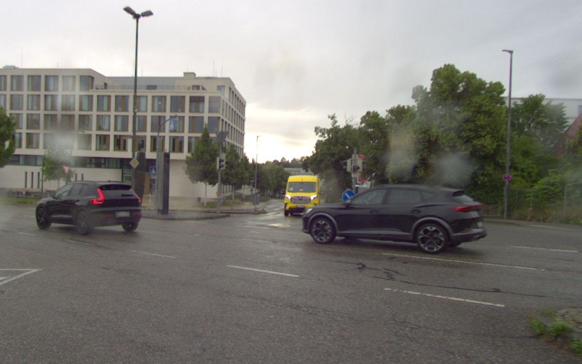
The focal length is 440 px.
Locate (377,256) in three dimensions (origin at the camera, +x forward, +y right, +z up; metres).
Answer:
(9.81, 1.83, -1.56)

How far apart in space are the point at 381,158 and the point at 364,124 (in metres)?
5.52

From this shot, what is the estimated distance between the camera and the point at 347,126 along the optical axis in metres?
75.7

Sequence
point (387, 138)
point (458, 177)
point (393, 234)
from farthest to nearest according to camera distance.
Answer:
point (387, 138) → point (458, 177) → point (393, 234)

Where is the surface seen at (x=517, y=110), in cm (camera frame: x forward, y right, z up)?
(5646, 2681, 832)

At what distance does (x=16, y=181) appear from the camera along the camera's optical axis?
2822 inches

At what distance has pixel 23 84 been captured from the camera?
71395 mm

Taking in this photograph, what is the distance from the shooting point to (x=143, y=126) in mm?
71262

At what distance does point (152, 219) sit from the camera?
493 inches

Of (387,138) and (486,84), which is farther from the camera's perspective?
(387,138)

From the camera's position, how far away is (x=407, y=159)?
36.6 meters

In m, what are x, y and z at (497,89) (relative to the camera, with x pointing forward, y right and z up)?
(34.16, 14.88, 6.55)

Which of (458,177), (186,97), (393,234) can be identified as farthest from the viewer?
(186,97)

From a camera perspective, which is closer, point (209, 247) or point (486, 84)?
point (209, 247)

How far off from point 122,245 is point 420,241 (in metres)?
7.24

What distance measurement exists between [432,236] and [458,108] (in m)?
27.8

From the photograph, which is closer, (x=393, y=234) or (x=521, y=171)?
(x=393, y=234)

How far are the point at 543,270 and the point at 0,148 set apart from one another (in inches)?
1552

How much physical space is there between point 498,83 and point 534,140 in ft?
51.9

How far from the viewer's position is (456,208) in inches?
389

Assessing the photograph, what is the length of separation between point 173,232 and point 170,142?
59665mm

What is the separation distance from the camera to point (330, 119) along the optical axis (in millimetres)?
77137

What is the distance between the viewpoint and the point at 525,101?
185 ft
